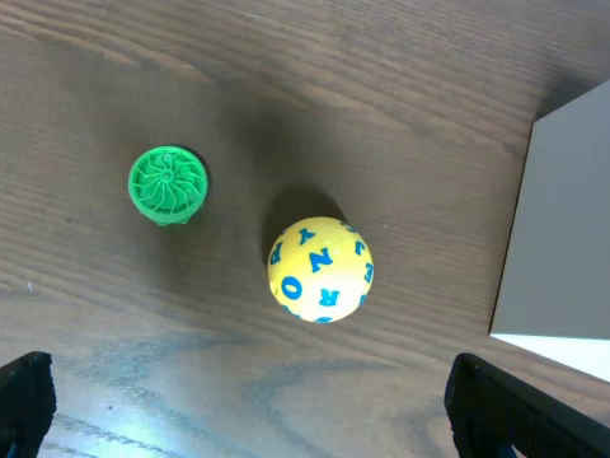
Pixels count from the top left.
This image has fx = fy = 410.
[request] If you ran np.fliplr on the photo, which side would the green toy appear on, right or left?
[reply] Right
[request] Suppose the yellow ball was the goal and the gripper had been traveling to the left as the camera sees it. Has it stopped short or overshot?
[reply] Overshot
[request] Measuring in pixels up from the bottom edge of the photo, is the green toy at a greater height than the yellow ball?
[reply] Yes
[request] Suppose a light puff of air blows the yellow ball slightly toward the camera's right. Do the yellow ball and the green toy end up closer together or further apart?
[reply] Further apart
